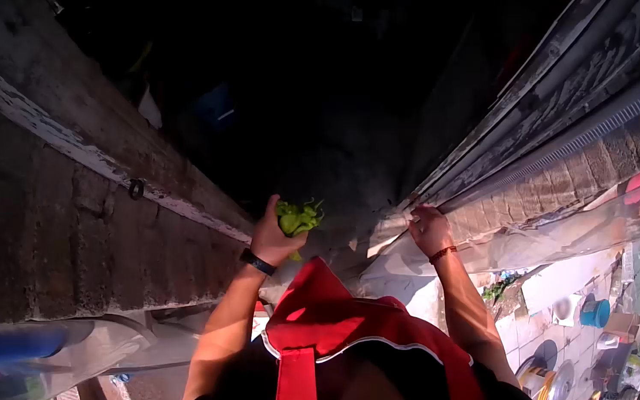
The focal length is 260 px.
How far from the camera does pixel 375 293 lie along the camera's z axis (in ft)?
4.314

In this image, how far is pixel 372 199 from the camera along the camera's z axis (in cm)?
138.1

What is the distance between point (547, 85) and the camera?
0.333m

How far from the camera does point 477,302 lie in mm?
379

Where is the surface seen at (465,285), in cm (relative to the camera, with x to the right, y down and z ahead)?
(26.5, 15.4, 40.8)

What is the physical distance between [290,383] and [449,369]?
15.6 cm

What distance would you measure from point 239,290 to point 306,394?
238mm

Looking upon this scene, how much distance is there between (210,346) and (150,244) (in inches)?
6.82

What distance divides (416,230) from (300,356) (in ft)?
1.223

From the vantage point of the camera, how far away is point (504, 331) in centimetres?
125.6

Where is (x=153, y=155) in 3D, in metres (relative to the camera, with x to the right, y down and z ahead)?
(-0.217, -0.060, 0.290)

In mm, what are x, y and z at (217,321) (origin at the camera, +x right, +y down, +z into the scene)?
(-162, 187, 356)

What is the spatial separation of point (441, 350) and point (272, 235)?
307 mm

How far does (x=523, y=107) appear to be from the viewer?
42.8 cm

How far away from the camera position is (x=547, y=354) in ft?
3.620

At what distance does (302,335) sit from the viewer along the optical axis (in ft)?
0.884

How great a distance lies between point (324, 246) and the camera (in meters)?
1.308

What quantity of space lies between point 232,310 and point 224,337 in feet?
0.155
